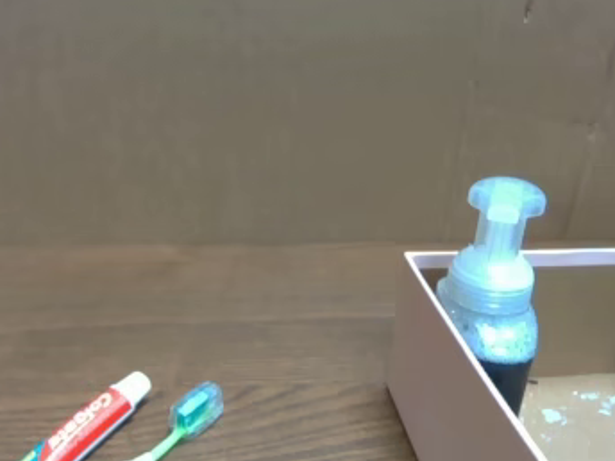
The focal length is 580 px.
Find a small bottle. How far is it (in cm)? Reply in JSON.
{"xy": [485, 286], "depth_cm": 27.7}
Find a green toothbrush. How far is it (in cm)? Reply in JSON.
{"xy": [195, 410], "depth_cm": 35.1}
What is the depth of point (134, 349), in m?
0.437
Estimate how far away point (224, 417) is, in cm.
37.3
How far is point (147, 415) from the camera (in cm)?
37.2
